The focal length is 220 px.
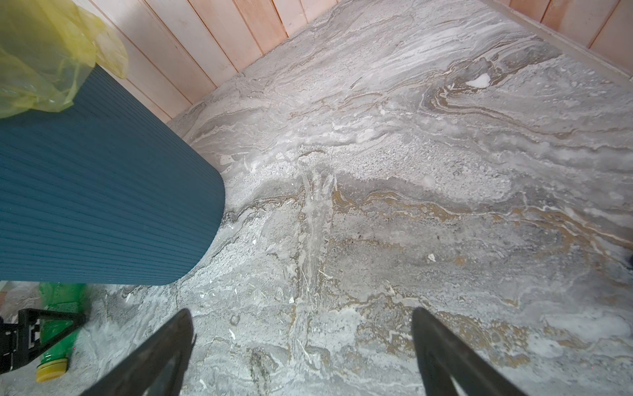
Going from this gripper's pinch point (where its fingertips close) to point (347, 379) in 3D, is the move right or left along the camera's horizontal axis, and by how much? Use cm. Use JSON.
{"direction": "right", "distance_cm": 4.2}

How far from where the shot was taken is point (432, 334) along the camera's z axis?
0.080 metres

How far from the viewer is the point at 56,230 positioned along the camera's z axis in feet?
0.589

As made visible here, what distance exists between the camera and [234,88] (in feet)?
1.528

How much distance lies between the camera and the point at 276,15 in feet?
1.504

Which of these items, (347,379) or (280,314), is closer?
(347,379)

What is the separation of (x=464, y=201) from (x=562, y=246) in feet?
0.216

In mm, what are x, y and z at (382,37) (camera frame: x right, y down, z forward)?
(125, -224, 338)

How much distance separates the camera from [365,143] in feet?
0.904

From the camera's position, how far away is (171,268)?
0.946 ft

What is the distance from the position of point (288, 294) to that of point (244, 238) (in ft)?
0.314

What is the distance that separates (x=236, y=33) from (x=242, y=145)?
25.8 cm

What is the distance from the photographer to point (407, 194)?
22.9cm

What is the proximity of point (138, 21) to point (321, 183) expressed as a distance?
1.534 ft

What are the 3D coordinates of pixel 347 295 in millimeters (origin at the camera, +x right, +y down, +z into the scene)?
(45, 92, 215)

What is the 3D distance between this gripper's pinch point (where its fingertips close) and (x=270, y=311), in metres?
0.164

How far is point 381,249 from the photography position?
0.714ft

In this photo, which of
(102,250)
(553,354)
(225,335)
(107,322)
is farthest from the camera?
(107,322)

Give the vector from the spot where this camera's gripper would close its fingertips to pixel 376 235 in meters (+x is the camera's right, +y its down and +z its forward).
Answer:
(0.078, -0.011, 0.131)

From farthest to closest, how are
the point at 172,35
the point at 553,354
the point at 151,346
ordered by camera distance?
1. the point at 172,35
2. the point at 553,354
3. the point at 151,346

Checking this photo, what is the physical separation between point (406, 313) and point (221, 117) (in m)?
0.427

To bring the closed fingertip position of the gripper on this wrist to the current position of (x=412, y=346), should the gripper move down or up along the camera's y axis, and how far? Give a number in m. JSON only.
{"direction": "down", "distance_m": 0.065}

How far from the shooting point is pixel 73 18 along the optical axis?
18.3 centimetres

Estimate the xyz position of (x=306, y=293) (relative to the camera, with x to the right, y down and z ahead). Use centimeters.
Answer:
(0.5, 9.7, 23.2)

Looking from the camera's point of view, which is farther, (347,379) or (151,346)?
(347,379)

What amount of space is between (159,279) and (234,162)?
0.189m

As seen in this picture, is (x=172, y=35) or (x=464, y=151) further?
(x=172, y=35)
